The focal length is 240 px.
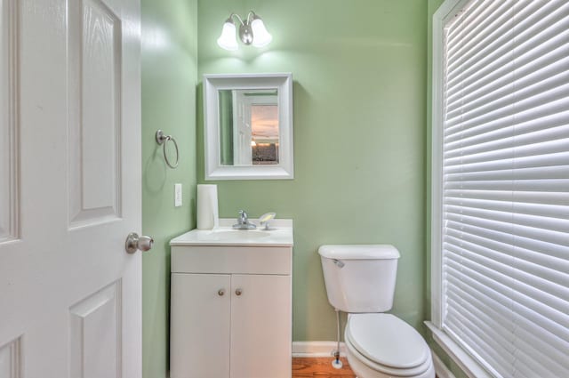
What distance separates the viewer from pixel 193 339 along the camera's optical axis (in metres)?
1.17

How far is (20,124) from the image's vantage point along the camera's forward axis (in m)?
0.42

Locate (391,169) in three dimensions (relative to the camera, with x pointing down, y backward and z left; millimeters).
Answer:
(-124, -1531, -682)

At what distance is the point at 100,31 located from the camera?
61 centimetres

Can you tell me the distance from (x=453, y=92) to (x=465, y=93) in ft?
0.35

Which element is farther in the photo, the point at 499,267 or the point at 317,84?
the point at 317,84

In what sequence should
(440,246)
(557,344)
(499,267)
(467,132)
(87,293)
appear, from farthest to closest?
(440,246) → (467,132) → (499,267) → (557,344) → (87,293)

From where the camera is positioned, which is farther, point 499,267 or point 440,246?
point 440,246

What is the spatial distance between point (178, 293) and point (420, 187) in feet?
4.98

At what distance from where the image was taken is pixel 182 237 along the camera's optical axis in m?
1.27

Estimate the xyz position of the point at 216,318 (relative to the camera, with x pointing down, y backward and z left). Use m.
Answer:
(0.63, -1.16, 0.33)

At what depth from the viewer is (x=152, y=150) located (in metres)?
1.06

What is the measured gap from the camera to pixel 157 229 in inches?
43.4

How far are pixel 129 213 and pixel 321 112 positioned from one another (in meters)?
1.22

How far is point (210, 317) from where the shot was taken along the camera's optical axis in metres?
1.16

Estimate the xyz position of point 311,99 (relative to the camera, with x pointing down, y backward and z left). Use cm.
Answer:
(-58, -154, -17)

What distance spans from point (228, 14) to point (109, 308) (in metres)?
1.72

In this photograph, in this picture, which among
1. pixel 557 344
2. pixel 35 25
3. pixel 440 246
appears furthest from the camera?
pixel 440 246

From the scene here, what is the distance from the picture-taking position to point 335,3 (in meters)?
1.53

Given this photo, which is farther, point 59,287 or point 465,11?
point 465,11

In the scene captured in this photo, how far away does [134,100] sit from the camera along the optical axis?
0.75m

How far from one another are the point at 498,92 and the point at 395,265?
3.11 feet
